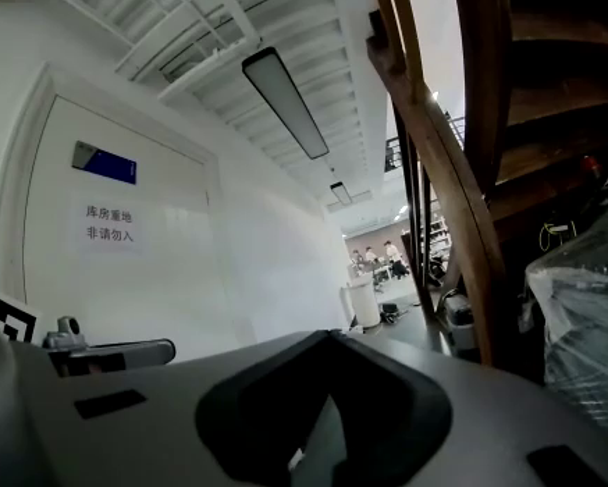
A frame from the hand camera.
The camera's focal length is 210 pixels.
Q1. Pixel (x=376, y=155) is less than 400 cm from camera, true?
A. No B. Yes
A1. B

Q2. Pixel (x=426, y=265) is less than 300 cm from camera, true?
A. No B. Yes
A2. B

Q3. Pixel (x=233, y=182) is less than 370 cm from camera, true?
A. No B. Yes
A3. B

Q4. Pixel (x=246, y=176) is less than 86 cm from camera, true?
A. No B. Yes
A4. A

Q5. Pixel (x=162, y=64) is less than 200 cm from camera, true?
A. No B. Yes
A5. B

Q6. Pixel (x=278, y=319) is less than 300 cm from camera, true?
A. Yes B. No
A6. A

